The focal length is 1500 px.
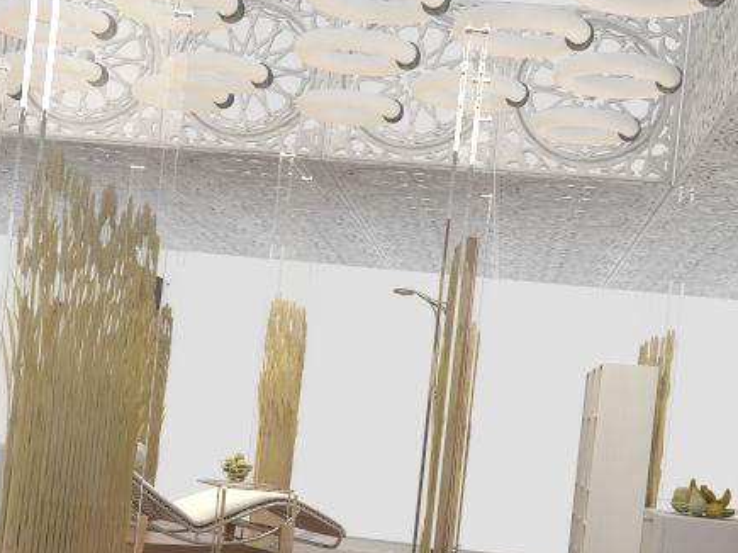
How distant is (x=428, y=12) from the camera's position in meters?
7.63

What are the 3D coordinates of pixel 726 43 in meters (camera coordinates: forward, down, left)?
(8.65, -1.28, -1.97)

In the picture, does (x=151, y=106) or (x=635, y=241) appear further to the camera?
(x=635, y=241)

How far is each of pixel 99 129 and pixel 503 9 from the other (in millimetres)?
3129

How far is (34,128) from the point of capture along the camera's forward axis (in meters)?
4.72

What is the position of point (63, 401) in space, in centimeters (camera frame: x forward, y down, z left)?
(502, 42, 103)

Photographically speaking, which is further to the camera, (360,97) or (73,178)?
(360,97)

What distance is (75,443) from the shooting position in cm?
521

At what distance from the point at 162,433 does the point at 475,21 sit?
5518 millimetres

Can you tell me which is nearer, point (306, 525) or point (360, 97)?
point (306, 525)

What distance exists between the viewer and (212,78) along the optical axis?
9.93m

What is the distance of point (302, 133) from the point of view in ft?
36.2

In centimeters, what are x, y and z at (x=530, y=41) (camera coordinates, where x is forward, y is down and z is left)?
(832, -125, -86)

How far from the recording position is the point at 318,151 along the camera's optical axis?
11012 millimetres

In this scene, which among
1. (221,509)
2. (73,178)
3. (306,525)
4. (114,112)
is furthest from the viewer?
(306,525)

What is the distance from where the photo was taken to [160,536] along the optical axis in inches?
404

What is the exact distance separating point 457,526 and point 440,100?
2910mm

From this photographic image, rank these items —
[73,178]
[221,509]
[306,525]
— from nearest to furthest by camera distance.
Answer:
1. [73,178]
2. [221,509]
3. [306,525]

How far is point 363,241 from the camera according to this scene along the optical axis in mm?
15668

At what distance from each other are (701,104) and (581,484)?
2711mm

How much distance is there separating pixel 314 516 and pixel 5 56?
3.79 metres

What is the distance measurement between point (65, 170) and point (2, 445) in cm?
91

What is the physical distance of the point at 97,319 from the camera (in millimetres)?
5367
